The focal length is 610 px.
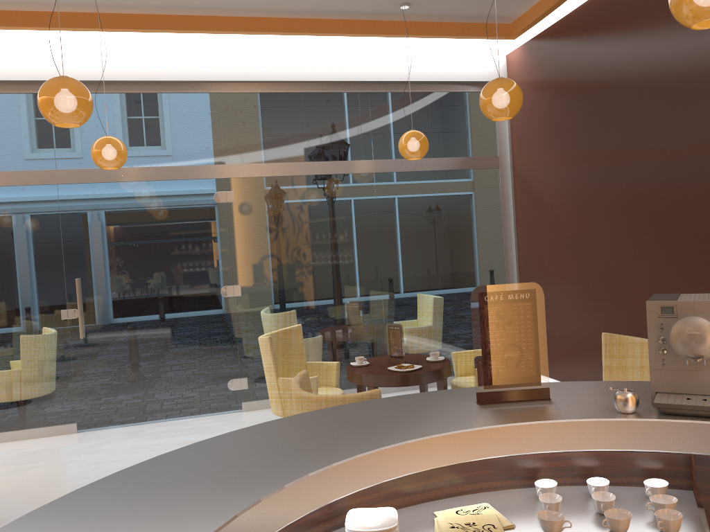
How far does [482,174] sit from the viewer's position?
7227 mm

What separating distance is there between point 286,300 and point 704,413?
517cm

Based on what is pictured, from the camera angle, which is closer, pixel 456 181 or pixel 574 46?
pixel 574 46

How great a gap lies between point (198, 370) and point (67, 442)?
4.54ft

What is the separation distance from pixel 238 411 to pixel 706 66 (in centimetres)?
524

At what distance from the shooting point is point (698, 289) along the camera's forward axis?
4.49 meters

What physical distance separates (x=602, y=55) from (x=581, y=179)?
44.9 inches

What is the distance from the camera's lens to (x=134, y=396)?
631 cm

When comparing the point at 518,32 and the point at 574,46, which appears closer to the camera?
the point at 574,46

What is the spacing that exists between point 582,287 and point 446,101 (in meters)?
2.64

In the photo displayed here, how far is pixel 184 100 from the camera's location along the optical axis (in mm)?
6392

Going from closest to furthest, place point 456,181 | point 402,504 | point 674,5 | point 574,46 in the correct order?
point 402,504
point 674,5
point 574,46
point 456,181

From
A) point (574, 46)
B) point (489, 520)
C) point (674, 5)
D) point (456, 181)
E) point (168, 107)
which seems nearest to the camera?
point (489, 520)

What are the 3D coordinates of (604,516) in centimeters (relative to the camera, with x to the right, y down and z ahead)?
(71, 71, 175)

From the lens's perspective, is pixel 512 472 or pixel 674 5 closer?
pixel 512 472

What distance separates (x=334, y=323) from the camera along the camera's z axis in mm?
6815

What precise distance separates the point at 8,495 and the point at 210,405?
86.5 inches

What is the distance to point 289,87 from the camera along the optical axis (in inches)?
262

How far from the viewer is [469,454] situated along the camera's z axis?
73.8 inches

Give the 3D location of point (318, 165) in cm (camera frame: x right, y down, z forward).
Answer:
(-40, -110, 674)

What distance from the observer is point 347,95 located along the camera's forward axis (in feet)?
22.4

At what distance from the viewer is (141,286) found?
6312 mm

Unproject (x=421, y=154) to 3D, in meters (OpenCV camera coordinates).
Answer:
(0.65, -1.08, 5.94)
